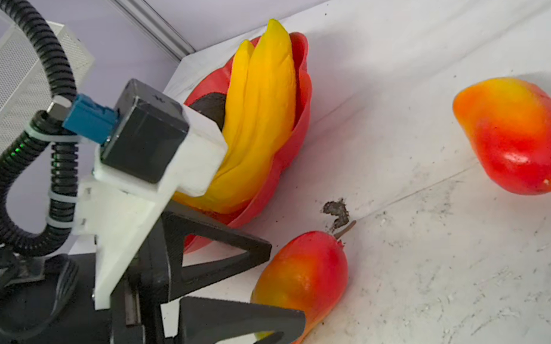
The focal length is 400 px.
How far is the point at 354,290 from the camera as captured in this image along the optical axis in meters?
0.267

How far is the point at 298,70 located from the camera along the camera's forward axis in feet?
1.294

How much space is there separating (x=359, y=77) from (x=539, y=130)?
0.695 ft

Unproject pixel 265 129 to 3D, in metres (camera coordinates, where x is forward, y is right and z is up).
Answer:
(0.366, -0.007, 0.036)

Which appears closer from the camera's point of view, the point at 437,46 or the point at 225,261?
the point at 225,261

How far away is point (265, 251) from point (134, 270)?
4.00 inches

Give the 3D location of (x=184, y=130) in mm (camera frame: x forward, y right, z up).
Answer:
(175, -38, 16)

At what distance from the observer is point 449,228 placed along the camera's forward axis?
24.3 centimetres

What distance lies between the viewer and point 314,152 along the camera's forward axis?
0.372 meters

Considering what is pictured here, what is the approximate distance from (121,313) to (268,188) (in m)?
0.171

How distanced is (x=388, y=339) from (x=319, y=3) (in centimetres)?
46.3

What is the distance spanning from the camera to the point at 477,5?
0.323 m

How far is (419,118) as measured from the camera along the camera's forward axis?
0.306m

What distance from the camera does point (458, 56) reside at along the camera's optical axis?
0.311m

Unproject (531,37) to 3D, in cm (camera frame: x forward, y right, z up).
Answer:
(27.2, 18.3, 9.0)

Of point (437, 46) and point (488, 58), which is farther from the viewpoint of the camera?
point (437, 46)

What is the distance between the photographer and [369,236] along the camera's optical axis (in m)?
0.283

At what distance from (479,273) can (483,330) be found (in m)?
0.029

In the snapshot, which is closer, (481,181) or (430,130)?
(481,181)

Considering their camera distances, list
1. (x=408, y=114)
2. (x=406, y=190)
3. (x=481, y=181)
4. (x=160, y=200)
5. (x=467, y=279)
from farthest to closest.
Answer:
(x=408, y=114) → (x=406, y=190) → (x=481, y=181) → (x=467, y=279) → (x=160, y=200)

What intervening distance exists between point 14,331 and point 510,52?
331 millimetres

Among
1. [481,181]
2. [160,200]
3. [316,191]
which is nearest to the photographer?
[160,200]

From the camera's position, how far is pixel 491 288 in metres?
0.209
